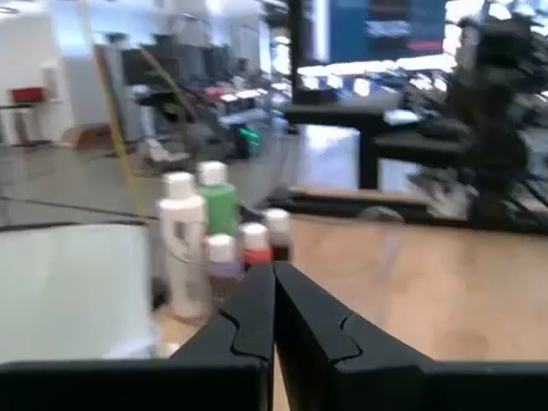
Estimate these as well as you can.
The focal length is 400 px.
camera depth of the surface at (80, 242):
19 centimeters
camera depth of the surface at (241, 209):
75 centimeters
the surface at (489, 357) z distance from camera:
39 centimeters
